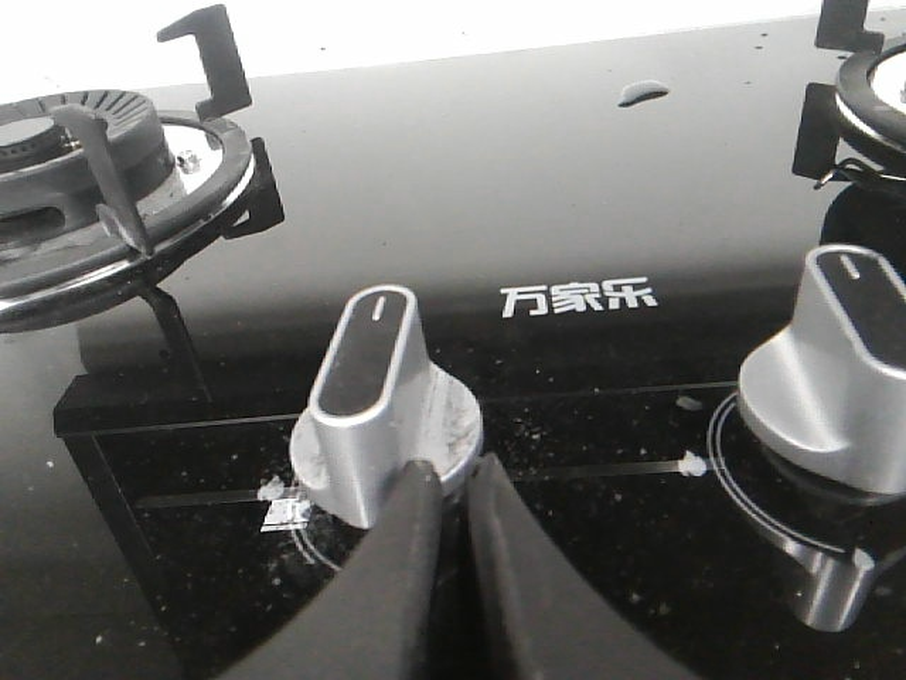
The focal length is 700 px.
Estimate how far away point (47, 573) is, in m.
0.16
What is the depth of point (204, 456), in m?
0.18
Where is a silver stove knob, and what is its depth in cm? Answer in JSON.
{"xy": [371, 404], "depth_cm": 12.7}
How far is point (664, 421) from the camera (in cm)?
17.1
